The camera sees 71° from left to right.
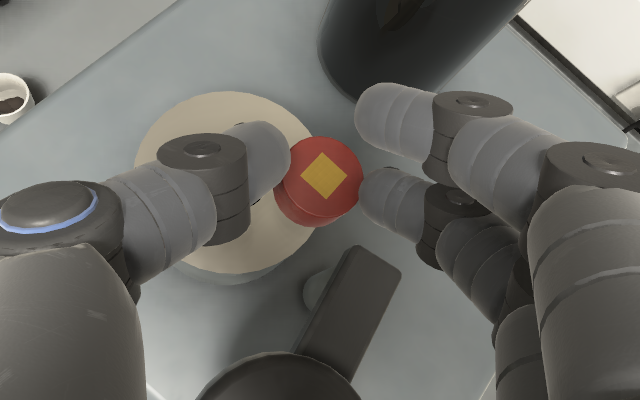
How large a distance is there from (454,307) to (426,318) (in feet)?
0.078

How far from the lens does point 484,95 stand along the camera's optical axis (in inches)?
5.06

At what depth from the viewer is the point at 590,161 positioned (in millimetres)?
89

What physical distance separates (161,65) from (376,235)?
0.193m

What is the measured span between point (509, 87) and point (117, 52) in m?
0.312

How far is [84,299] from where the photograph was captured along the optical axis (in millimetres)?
73

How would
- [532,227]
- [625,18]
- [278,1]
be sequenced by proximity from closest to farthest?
[532,227] → [278,1] → [625,18]

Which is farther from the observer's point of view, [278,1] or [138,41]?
[278,1]

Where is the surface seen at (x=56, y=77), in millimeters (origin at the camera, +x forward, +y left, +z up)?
(486, 283, 132)

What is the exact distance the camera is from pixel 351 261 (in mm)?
220

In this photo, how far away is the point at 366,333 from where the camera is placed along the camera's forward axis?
0.212 meters

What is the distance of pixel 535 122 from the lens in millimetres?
385

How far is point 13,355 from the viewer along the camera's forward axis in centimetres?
6.1

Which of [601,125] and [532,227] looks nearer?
[532,227]

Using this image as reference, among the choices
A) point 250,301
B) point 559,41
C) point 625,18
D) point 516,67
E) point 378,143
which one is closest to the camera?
point 378,143

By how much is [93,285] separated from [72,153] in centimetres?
24.6

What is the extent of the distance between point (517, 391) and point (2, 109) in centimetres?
51.9

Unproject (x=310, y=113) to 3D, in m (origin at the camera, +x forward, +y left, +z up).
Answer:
(0.336, 0.007, 0.064)

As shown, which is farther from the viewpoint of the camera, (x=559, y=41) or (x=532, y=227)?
(x=559, y=41)

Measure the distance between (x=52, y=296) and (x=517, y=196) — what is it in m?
0.091

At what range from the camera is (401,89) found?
0.133 m

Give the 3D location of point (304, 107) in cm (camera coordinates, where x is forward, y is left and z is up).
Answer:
(33.6, 1.2, 6.9)

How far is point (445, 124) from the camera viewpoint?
0.391 ft
